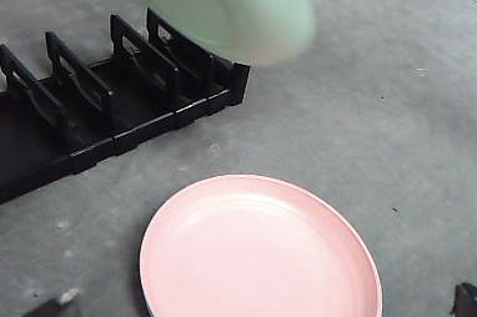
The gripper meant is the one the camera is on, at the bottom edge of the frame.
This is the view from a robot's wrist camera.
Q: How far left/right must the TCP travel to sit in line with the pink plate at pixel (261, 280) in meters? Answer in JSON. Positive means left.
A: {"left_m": 0.008}
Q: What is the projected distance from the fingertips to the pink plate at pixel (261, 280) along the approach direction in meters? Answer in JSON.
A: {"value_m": 0.316}
